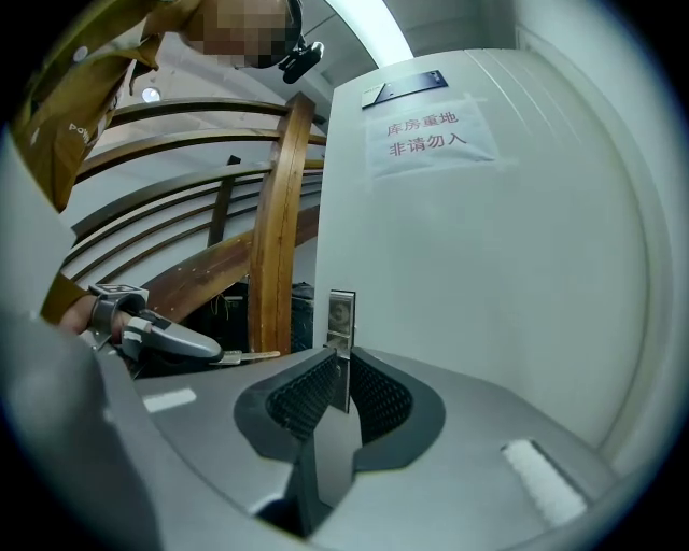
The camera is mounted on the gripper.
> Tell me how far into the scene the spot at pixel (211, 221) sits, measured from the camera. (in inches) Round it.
about 59 inches
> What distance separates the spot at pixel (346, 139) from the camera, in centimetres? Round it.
about 44 centimetres
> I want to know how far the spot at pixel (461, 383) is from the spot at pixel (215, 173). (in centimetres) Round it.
about 83 centimetres
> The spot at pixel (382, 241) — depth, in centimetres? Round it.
about 35 centimetres
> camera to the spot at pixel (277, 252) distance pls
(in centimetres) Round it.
about 69 centimetres
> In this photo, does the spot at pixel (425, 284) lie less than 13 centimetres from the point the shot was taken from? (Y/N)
N
